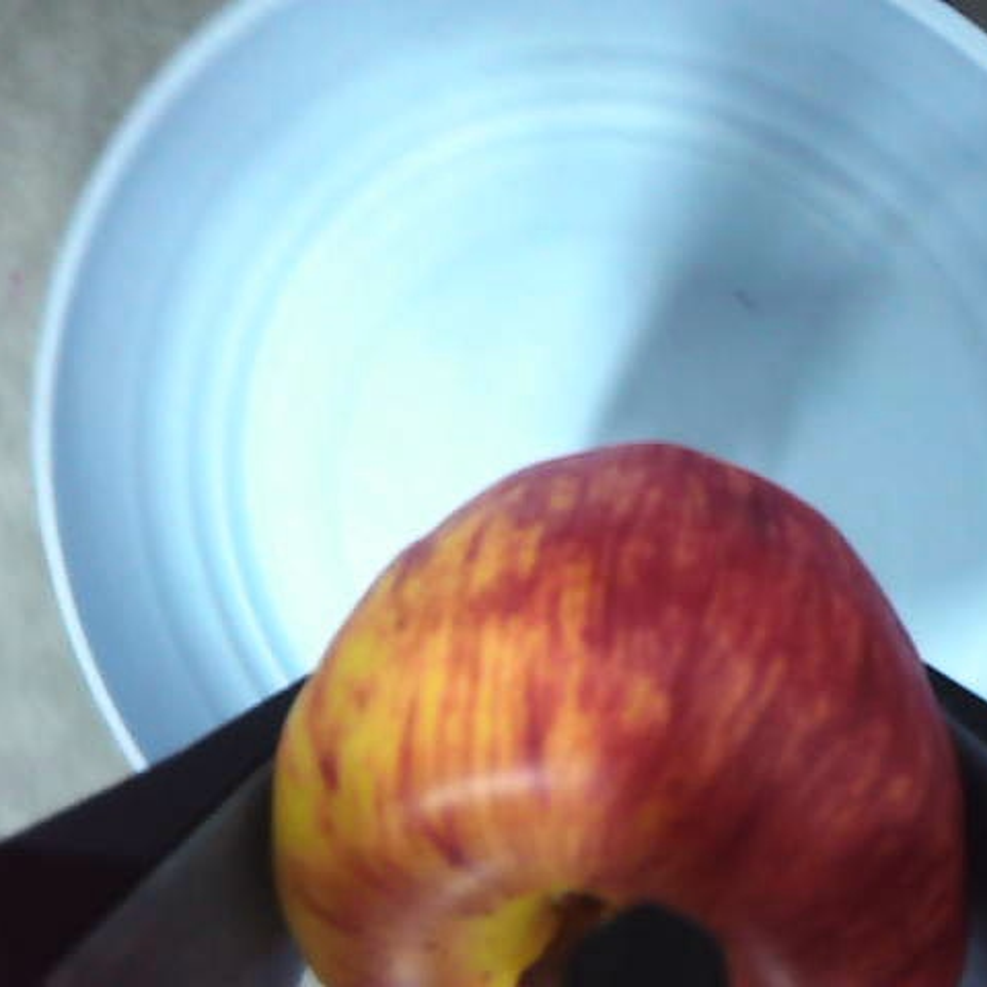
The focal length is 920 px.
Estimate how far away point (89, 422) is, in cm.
18.9
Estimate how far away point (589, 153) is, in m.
0.16
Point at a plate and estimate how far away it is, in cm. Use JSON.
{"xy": [638, 288], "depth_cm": 16.6}
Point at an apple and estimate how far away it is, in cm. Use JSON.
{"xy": [628, 720], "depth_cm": 7.2}
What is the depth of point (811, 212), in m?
0.16
